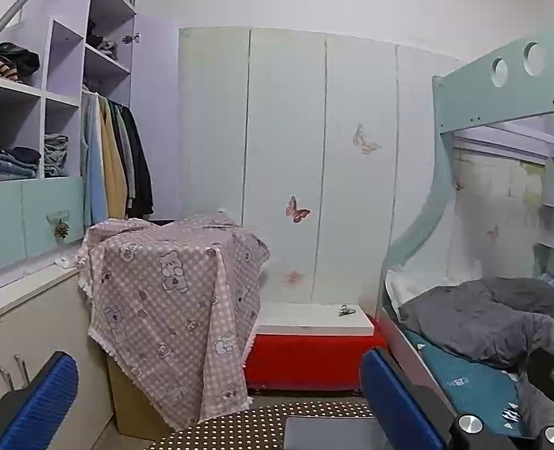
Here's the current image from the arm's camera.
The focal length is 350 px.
Tell me the distance from the viewpoint to point (66, 39). In centimeters, please. No need to be exact. Digits only.
104
Depth reading at point (301, 381) in centimeters? No need to be exact. Digits only.
152
depth of the cloth-covered box located at (172, 312)
In centimeters, please. No need to be exact. Digits only.
106
Is the red bench located at (307, 357) more than 60 centimeters from where the picture was taken?
yes
Is point (459, 387) less than 60 centimeters away from where the picture was taken?
no
Depth to point (482, 412), please. In centimeters, please. No need to be exact. Digits only.
83
